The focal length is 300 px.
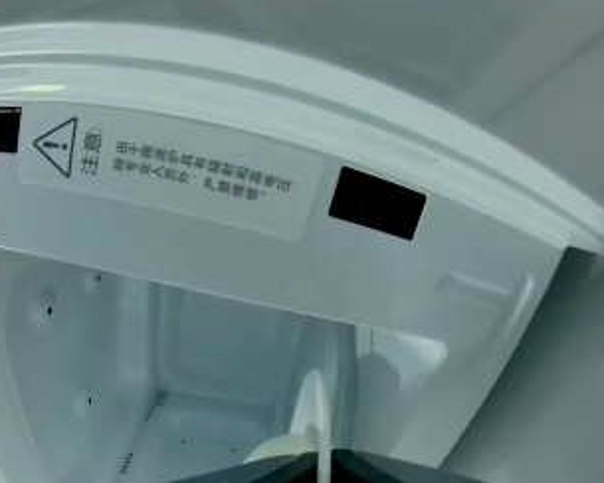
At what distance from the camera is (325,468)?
8.1cm

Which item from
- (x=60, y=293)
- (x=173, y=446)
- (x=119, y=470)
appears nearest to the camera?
(x=60, y=293)

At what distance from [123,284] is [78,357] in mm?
88

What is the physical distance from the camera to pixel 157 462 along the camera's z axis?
0.263 meters

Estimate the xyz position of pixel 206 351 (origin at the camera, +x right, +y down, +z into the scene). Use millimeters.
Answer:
(-128, 141, 368)

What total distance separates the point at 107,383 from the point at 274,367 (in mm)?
204

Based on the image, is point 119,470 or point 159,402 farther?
point 159,402

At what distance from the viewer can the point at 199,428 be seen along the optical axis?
330 mm

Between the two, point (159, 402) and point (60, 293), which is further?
point (159, 402)

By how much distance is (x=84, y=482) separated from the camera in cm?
17.2

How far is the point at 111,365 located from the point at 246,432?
193 mm

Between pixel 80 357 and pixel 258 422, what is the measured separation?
248 millimetres

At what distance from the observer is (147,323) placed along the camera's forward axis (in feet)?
1.039

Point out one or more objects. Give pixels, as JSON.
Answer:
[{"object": "overhanging dial panel", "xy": [282, 103]}, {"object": "dish", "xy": [288, 446]}]

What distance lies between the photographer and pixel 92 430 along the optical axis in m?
0.211

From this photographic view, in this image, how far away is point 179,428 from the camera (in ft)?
1.053

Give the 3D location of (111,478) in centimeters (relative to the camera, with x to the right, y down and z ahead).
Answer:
(-19.7, 22.1, 21.1)

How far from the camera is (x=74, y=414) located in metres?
0.192
